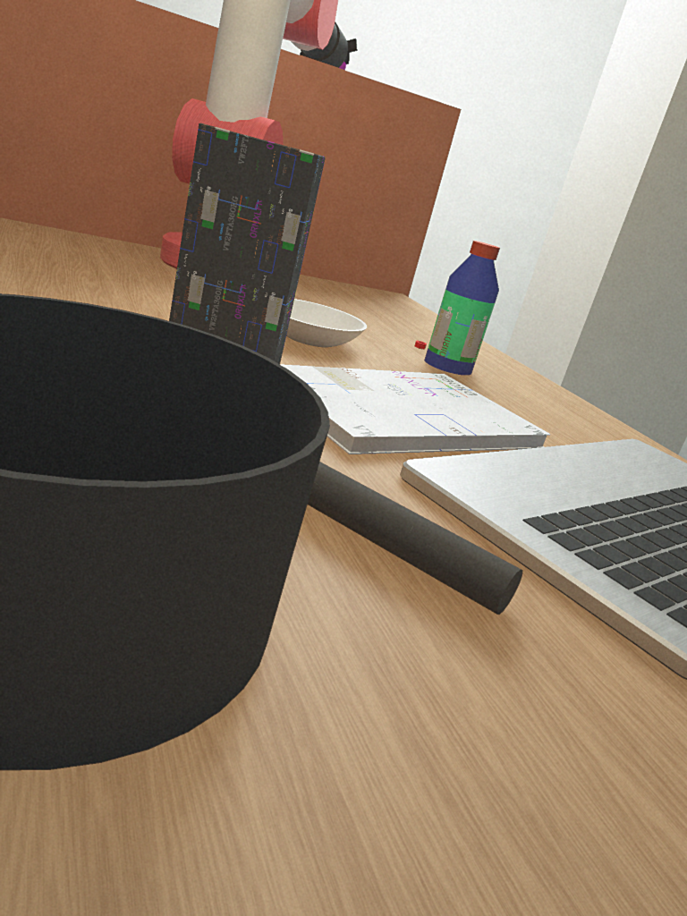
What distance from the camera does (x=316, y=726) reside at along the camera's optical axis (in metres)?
0.242

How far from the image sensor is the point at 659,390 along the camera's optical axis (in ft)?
5.175

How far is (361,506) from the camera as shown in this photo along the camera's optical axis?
0.362 m

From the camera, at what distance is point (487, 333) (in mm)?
2924

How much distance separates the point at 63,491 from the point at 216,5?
2.796 m

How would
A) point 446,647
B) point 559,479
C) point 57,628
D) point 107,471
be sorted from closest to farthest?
point 57,628 → point 446,647 → point 107,471 → point 559,479

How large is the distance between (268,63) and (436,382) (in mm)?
493

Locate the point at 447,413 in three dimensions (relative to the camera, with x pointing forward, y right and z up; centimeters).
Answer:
(57.5, 8.6, 3.7)

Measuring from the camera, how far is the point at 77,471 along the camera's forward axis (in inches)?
13.15

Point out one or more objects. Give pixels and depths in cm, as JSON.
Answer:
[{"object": "bottle", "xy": [465, 312], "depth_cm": 74.0}, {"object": "bowl", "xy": [322, 318], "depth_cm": 78.4}]

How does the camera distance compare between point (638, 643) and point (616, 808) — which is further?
point (638, 643)

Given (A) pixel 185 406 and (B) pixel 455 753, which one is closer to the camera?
(B) pixel 455 753

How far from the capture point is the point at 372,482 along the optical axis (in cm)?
44.4

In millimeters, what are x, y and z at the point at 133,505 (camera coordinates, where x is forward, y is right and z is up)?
(171, -52, -12)

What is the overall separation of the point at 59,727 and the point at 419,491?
0.945 ft

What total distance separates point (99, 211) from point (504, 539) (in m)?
0.829

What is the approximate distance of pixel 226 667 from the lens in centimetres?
22.7

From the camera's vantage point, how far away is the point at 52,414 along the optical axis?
1.045 ft
